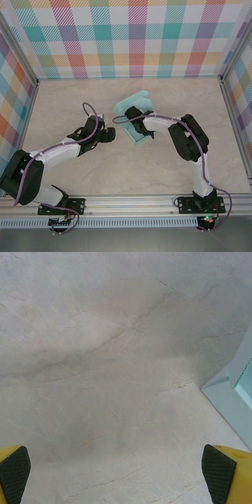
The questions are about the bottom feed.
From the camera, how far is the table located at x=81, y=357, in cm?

The table located at x=81, y=357 sits about 18.1 cm away.

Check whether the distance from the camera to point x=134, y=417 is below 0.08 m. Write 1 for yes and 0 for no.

0

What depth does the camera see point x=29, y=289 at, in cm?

18.8 cm or so.

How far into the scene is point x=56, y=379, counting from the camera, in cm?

Estimated at 17.0 cm.

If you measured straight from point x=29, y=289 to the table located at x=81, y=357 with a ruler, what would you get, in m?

Looks like 0.083 m.

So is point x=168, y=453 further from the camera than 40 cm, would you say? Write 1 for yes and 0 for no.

0

